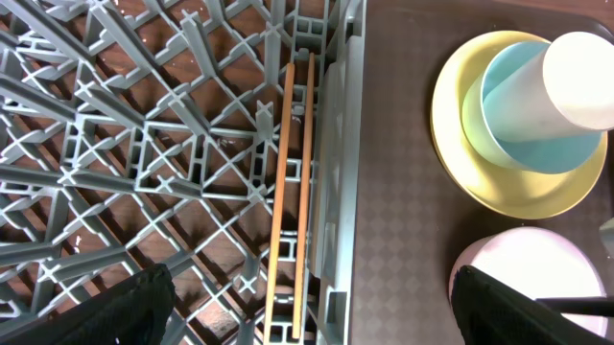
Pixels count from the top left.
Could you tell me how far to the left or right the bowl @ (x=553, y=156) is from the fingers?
0.219 m right, more or less.
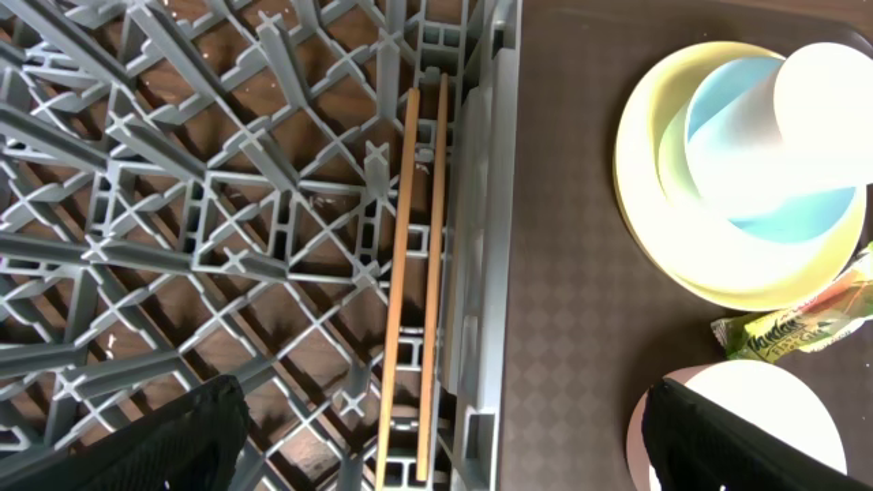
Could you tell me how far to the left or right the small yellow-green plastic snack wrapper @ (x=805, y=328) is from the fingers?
0.244 m right, more or less.
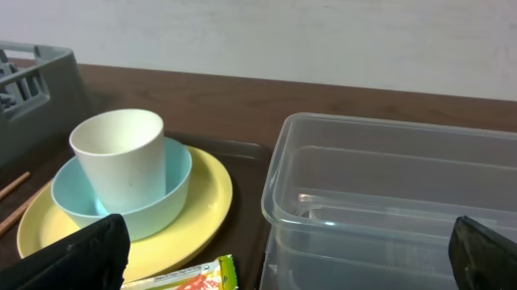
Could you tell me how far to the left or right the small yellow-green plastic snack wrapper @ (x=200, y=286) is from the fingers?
0.063 m left, more or less.
